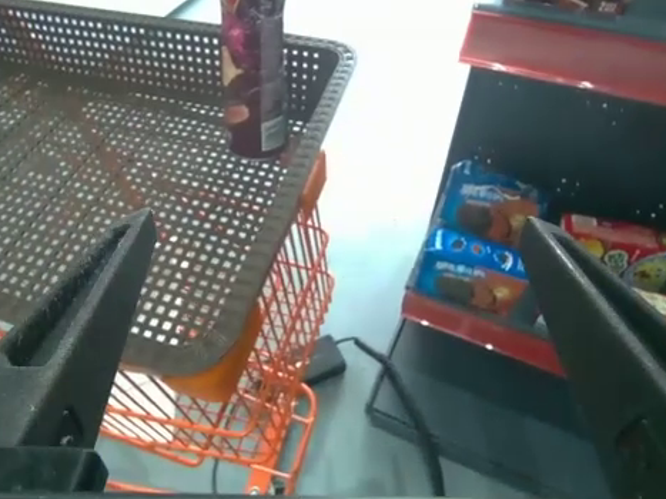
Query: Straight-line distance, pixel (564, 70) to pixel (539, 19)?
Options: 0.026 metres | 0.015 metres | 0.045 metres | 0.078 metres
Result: 0.045 metres
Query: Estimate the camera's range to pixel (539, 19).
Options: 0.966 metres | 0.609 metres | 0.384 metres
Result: 0.384 metres
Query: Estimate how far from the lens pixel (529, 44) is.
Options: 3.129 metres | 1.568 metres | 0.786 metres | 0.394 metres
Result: 0.394 metres
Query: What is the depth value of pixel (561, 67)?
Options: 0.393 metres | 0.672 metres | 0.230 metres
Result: 0.393 metres
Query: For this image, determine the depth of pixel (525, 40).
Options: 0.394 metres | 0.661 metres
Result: 0.394 metres
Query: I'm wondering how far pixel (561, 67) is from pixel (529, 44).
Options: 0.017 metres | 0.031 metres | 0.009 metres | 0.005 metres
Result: 0.031 metres
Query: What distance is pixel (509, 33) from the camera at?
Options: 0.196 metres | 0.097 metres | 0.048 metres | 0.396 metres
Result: 0.396 metres
